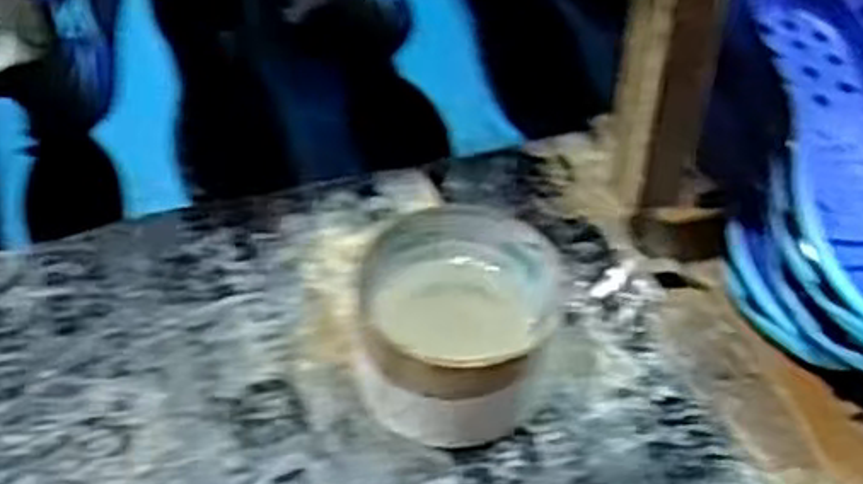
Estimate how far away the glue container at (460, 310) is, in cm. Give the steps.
Opposite edges: (458, 204), (458, 449)
Physical size ≈ 9.9 cm
Size in the image = 449 − 204 = 245 px
Focal length ≈ 1150 px
Distance = focal length × physical size ÷ size in the image = 1150 × 9.9 ÷ 245 = 46.5 cm
